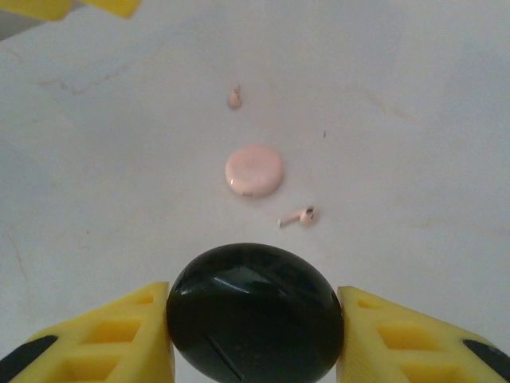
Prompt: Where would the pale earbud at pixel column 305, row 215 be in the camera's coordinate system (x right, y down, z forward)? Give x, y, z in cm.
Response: (4.0, 1.9, 24.2)

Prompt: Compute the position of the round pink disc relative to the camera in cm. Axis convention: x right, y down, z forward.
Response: (0.0, -1.8, 26.2)

